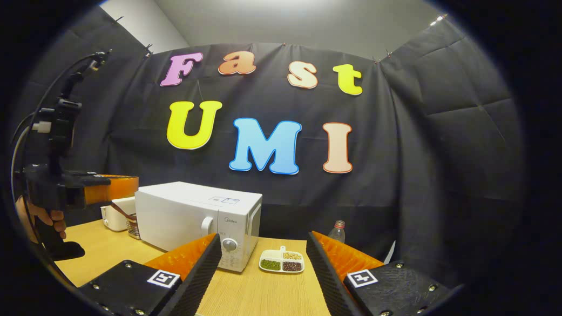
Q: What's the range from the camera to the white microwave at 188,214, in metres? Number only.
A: 0.394
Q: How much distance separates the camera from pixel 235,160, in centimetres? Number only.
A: 83.4
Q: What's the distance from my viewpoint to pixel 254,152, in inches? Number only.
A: 33.1
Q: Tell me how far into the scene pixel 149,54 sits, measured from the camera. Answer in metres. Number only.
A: 0.891
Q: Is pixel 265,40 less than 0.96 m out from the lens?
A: no
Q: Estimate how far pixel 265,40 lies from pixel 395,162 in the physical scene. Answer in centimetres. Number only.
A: 230.9
